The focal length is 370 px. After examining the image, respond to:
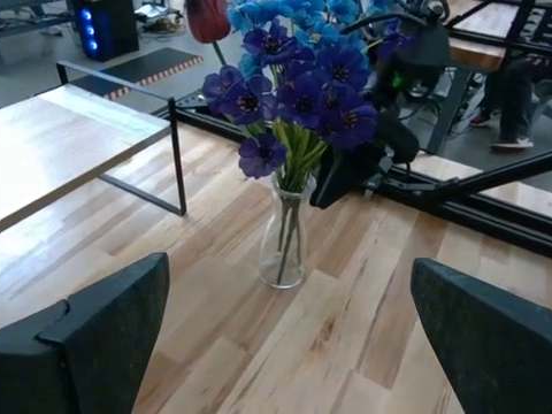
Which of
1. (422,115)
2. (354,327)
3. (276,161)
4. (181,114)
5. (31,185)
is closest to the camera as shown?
(276,161)

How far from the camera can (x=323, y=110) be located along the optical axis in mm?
256

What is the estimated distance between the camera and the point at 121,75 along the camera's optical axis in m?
2.961

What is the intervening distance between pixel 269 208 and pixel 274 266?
5.31 inches

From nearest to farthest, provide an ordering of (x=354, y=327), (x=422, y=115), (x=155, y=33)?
(x=354, y=327), (x=422, y=115), (x=155, y=33)

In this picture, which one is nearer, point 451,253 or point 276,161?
point 276,161

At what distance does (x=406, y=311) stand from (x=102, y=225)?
417 mm

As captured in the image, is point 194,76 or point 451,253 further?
point 194,76

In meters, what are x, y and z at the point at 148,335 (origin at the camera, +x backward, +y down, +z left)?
(-0.090, 0.032, 0.031)

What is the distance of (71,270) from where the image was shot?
0.450 m

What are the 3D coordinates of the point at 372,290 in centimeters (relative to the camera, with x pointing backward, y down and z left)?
(-46.8, 10.4, -11.9)

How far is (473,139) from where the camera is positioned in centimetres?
264.6

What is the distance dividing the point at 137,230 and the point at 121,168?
16.6cm

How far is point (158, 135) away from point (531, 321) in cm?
42.5

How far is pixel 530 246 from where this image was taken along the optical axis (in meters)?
0.549

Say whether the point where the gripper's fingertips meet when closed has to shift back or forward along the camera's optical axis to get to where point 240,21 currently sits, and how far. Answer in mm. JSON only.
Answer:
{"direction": "forward", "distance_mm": 168}

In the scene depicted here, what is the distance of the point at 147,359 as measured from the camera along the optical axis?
0.298 feet

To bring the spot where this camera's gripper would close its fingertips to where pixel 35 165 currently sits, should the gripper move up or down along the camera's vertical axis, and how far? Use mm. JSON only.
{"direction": "up", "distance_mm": 63}

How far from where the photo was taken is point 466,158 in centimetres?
244.9

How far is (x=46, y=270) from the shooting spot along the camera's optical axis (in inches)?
17.57

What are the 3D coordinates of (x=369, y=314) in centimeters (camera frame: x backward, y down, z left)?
(-43.9, 12.6, -10.9)

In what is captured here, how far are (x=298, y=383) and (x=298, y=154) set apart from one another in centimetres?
22.6

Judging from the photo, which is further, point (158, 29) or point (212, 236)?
point (158, 29)

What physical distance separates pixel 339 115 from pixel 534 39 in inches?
68.03

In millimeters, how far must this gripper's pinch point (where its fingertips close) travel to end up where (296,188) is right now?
256

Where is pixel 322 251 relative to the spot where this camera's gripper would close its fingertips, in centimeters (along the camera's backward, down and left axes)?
(-40.4, 4.1, -5.7)

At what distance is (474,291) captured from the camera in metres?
0.085
